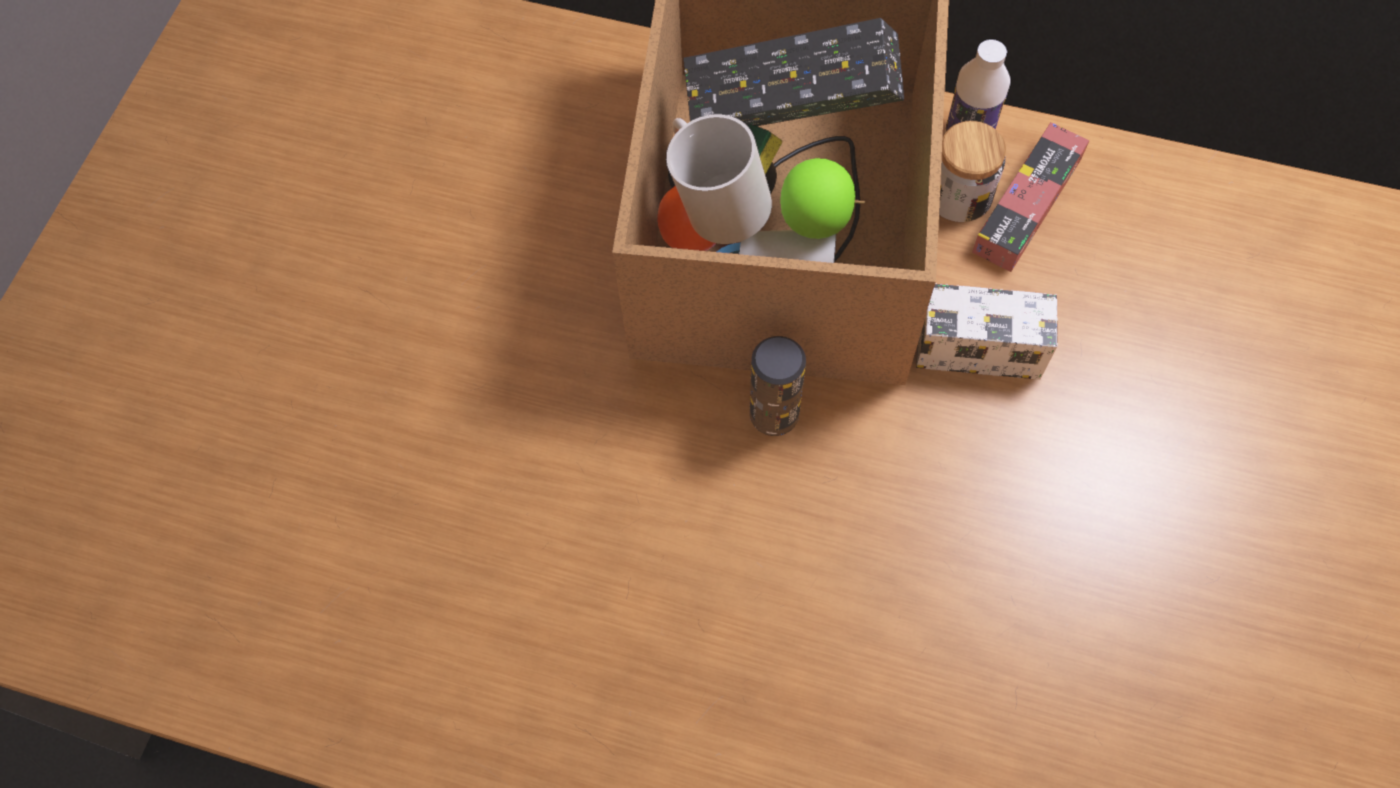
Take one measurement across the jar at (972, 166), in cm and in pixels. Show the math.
Real size ≈ 11.0 cm
Opposite edges: (970, 220), (975, 121)
Size in the image = √((975 − 970)² + (220 − 121)²) = 99 px
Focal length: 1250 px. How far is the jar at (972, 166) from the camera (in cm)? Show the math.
Distance = focal length × real size ÷ size in the image = 1250 × 11.0 ÷ 99 = 138.9 cm
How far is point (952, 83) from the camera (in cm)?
190.1
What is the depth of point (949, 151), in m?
1.357
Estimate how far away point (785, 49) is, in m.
1.244
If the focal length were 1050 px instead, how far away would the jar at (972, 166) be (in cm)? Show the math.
Distance = focal length × real size ÷ size in the image = 1050 × 11.0 ÷ 99 = 116.7 cm
